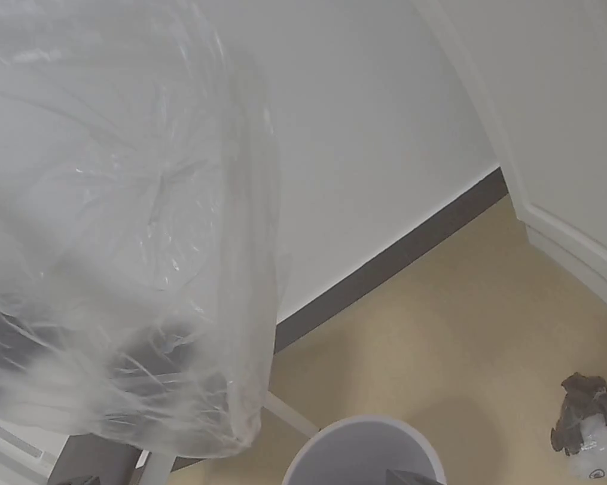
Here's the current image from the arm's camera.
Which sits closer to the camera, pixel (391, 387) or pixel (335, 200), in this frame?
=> Pixel (391, 387)
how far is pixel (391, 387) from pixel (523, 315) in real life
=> 32.5 cm
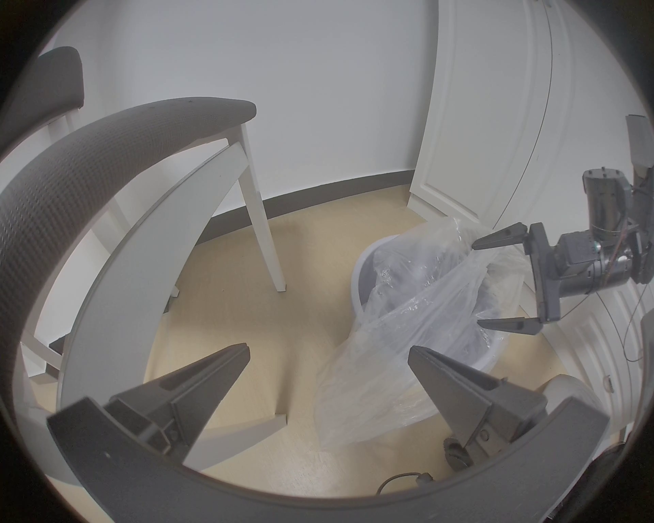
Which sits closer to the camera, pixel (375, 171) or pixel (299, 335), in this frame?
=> Pixel (299, 335)
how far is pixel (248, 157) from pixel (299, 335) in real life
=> 38.5 cm
